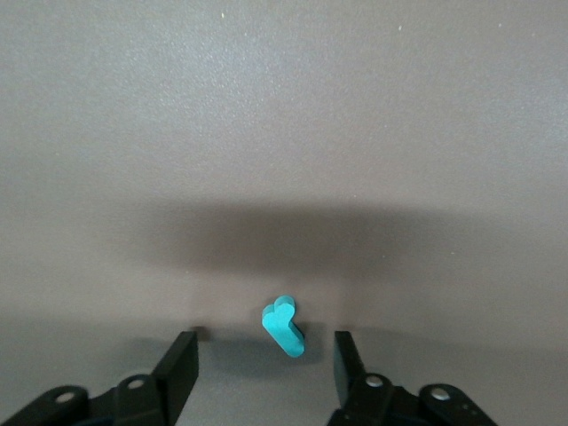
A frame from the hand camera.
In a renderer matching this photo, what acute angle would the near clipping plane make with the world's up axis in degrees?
80°
